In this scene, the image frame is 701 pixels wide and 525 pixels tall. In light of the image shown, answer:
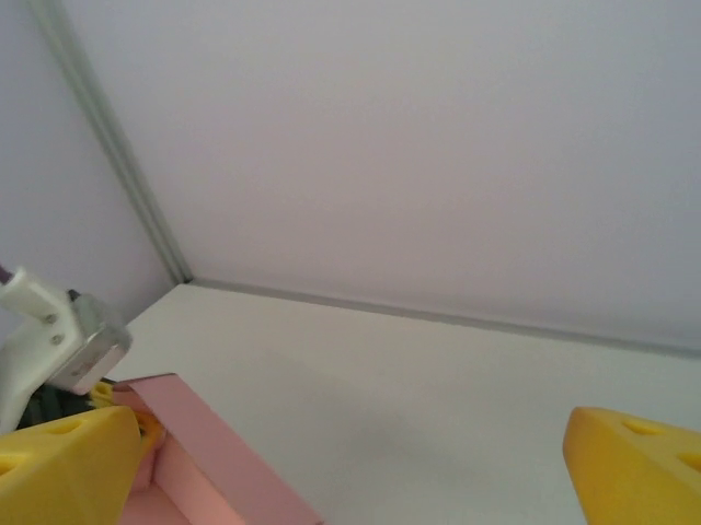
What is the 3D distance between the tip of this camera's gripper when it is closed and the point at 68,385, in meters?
0.22

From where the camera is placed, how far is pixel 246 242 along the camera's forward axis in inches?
31.98

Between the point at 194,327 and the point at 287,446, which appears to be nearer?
the point at 287,446

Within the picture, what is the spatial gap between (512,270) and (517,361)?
0.12m

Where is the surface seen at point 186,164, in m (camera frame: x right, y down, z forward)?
(-0.297, -0.175, 0.763)

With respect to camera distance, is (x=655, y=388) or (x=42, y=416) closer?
(x=42, y=416)

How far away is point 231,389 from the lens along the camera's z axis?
1.996 feet

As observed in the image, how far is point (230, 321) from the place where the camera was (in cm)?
75.9

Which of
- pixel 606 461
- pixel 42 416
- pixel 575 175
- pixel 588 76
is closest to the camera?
pixel 606 461

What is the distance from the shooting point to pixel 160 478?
1.029 ft

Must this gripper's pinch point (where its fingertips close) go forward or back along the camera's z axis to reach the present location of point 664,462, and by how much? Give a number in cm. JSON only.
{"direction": "back", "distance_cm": 2.6}

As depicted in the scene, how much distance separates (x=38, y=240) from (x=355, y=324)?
1.853ft

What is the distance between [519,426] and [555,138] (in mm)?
311

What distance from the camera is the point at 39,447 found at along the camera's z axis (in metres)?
0.07

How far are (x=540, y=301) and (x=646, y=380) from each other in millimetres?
152

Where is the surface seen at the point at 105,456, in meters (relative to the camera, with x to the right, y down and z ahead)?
(-0.047, 0.037, 0.081)

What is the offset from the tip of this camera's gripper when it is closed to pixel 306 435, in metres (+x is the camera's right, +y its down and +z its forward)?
(-0.057, 0.172, 0.416)

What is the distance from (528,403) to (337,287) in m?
0.38

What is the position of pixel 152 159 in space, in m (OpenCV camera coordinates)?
(-0.378, -0.195, 0.805)

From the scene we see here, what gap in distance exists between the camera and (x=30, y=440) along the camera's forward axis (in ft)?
0.24

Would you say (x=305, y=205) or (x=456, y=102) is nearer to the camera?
(x=456, y=102)

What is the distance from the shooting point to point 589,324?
0.56 m

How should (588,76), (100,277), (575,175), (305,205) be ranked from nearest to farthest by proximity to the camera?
(588,76), (575,175), (305,205), (100,277)

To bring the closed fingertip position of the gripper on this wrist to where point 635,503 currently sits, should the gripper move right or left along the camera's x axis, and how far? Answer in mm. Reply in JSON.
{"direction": "right", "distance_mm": 48}

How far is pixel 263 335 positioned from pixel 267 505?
478 millimetres

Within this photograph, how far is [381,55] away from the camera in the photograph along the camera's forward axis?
1.604 feet

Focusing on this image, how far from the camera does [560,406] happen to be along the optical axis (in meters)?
0.47
